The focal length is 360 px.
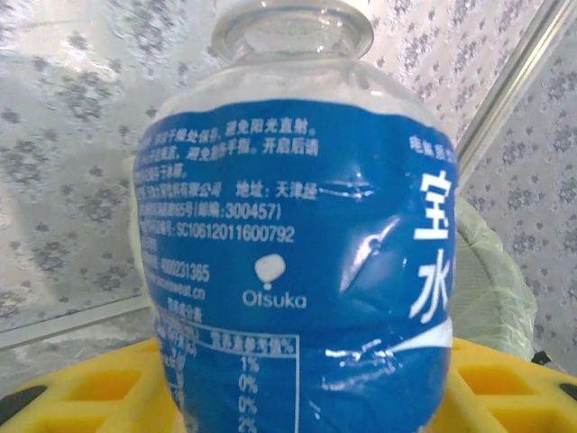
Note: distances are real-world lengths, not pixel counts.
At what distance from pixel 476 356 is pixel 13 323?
0.544 meters

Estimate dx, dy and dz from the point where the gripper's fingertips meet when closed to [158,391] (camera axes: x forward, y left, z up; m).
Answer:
(-0.028, 0.026, 0.003)

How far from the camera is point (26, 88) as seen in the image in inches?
11.40

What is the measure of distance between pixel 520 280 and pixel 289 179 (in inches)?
10.88

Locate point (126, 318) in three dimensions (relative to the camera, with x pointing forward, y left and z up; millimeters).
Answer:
(475, 225, -138)

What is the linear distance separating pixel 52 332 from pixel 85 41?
0.349m

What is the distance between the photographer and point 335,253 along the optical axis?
0.055 m

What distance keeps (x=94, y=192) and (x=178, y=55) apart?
0.173 meters

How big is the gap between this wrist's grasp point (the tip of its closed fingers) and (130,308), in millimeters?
471

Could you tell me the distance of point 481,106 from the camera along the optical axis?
656mm

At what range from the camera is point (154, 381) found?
0.066 meters

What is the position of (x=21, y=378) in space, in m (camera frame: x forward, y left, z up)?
(0.393, 0.305, -0.181)

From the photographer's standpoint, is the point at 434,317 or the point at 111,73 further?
the point at 111,73

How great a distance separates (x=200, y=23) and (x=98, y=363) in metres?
0.329

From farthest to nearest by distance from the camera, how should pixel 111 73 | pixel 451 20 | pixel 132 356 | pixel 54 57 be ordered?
pixel 451 20
pixel 111 73
pixel 54 57
pixel 132 356

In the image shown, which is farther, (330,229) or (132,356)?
(132,356)

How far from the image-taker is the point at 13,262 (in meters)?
0.386

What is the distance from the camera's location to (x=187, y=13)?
1.024 feet

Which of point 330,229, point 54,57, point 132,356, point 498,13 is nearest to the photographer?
point 330,229

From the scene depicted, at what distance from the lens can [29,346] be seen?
1.374 feet

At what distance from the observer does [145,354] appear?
0.076 metres

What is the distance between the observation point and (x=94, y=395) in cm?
7.0

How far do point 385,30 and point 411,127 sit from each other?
439 mm

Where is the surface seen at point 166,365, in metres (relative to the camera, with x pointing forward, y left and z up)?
(0.065, 0.024, -0.028)

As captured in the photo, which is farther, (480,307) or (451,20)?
(451,20)

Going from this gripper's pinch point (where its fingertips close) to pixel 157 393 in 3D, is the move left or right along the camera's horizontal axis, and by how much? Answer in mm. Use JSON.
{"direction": "left", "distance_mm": 26}

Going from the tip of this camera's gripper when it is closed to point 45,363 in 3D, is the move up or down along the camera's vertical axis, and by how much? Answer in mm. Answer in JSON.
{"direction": "down", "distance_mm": 136}
